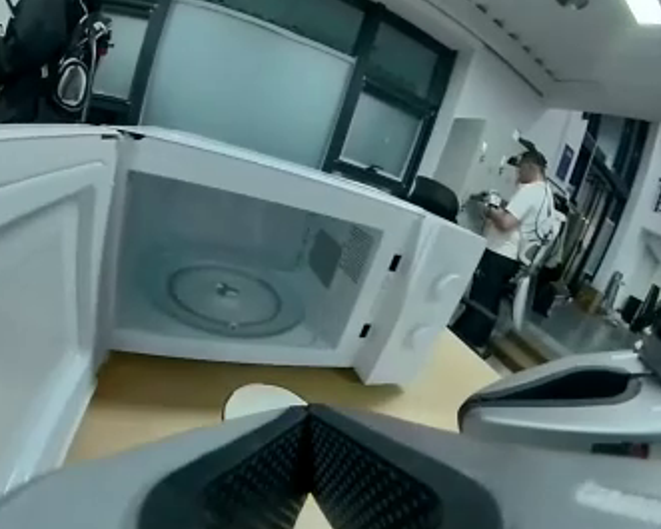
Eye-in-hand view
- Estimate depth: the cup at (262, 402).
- 9in
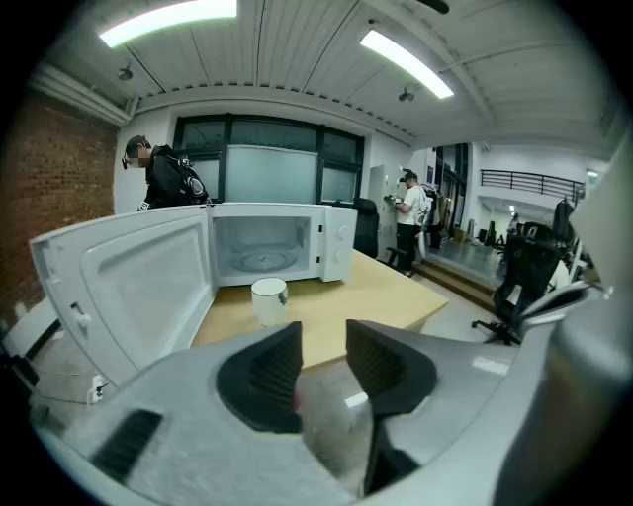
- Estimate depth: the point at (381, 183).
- 94in
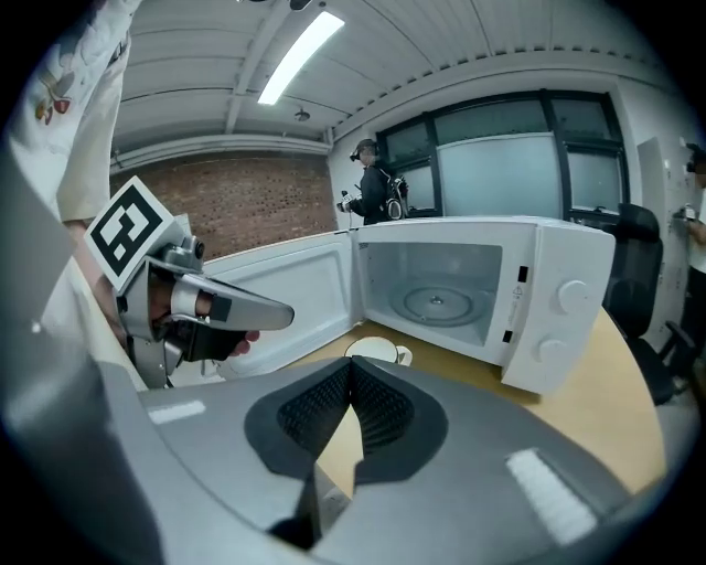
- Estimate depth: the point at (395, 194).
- 49in
